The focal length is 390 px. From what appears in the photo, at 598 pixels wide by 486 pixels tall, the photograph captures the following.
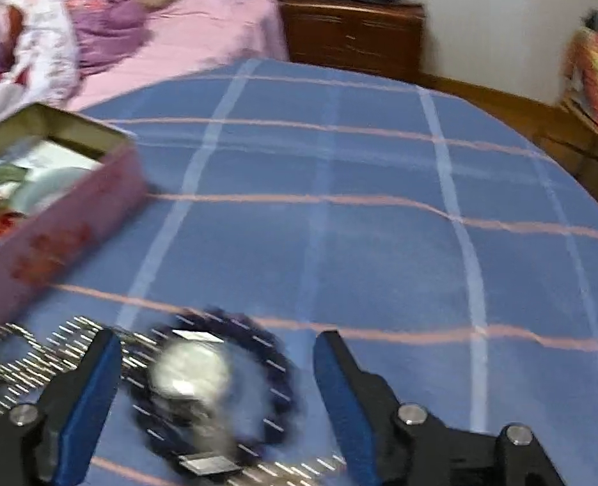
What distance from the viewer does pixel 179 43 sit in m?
0.946

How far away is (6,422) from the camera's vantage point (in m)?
0.057

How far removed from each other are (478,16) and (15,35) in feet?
5.778

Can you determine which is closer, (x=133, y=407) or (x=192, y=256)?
(x=133, y=407)

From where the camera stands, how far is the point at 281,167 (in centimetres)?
27.6

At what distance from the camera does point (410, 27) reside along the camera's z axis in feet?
3.922

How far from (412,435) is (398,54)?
4.743 ft

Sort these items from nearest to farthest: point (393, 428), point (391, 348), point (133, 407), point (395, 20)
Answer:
point (393, 428)
point (133, 407)
point (391, 348)
point (395, 20)

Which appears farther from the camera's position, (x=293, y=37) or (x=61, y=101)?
(x=293, y=37)

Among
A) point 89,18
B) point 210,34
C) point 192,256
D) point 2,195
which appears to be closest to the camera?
point 192,256

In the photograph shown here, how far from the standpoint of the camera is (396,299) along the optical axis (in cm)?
20.3

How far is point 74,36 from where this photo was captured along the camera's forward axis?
0.752m

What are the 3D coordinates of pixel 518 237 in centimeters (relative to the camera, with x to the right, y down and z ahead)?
(14.8, -0.3, 23.2)

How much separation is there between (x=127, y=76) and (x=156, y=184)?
0.698m

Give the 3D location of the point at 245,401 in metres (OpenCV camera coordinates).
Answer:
(-0.022, 0.071, 0.165)

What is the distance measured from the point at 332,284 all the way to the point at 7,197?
0.233m

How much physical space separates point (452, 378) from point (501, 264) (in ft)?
0.272

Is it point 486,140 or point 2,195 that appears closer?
point 2,195

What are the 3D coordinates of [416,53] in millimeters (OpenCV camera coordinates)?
(452, -664, 1257)

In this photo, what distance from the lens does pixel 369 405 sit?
83 mm

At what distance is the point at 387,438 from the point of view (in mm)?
73

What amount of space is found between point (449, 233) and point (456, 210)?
2.9cm

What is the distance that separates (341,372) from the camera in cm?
9.5
